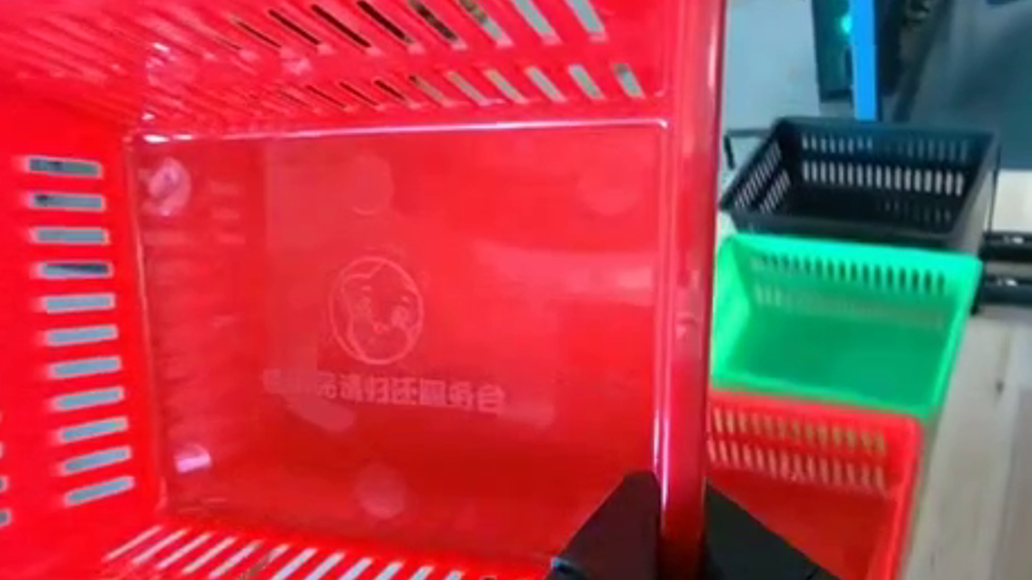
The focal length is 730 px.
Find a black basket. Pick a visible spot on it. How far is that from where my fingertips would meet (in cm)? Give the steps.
Where the fingertips would meet: at (677, 512), depth: about 11.0 cm
Black basket: at (862, 183), depth: about 53.0 cm
Ahead = object depth - fingertip depth = 53.0 - 11.0 = 42.0 cm
Right of the fingertips: about 17.4 cm
Down from the fingertips: about -16.6 cm
Straight-line distance = sqrt(ahead^2 + right^2 + down^2) = sqrt(42.0^2 + 17.4^2 + (-16.6)^2) = 48.4 cm
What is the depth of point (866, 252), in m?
0.430
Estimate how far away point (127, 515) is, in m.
0.214
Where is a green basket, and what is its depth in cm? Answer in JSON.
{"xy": [842, 313], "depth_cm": 48.1}
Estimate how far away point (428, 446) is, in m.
0.197
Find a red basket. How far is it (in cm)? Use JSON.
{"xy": [812, 464], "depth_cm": 38.4}
